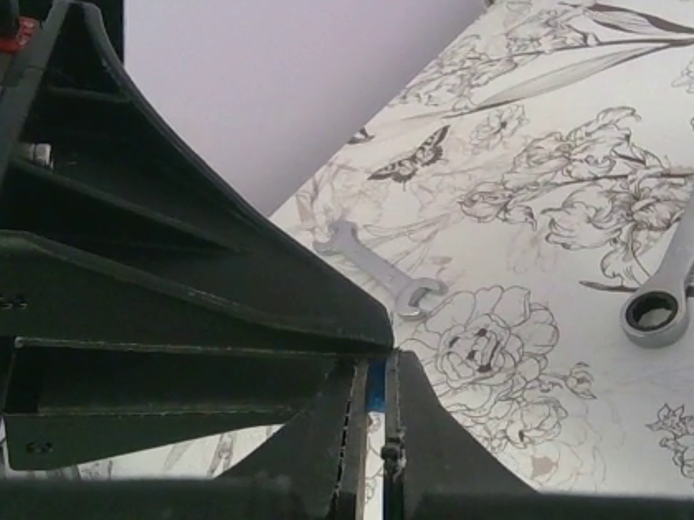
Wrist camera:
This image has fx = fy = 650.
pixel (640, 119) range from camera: 45 centimeters.
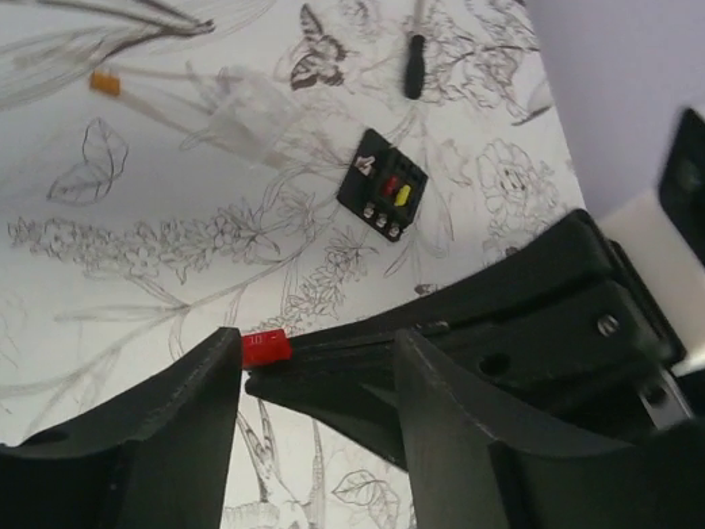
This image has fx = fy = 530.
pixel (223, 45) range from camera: 42 centimeters.
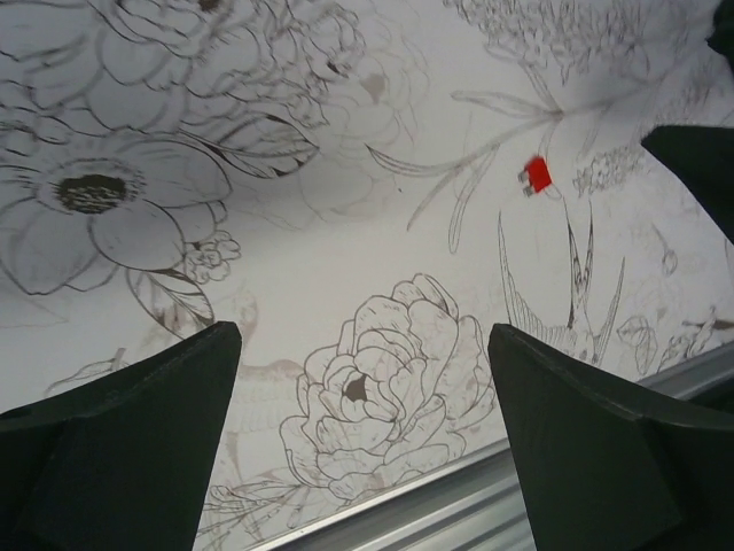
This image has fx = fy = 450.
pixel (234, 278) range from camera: 20 centimeters.
